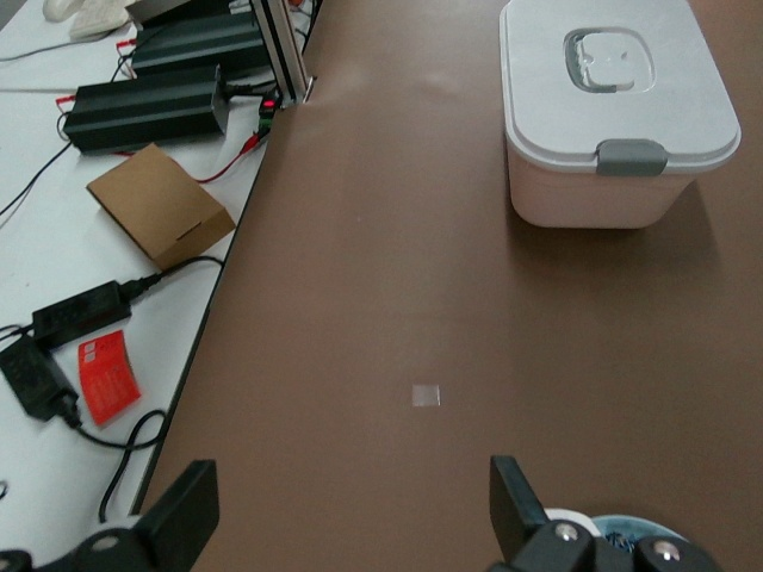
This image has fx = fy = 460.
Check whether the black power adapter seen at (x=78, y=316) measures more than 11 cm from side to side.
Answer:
nope
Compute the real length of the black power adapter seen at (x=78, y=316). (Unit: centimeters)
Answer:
11.4 cm
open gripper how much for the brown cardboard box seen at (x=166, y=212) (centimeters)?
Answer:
11.4 cm
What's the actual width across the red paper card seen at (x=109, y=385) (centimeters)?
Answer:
6.0 cm
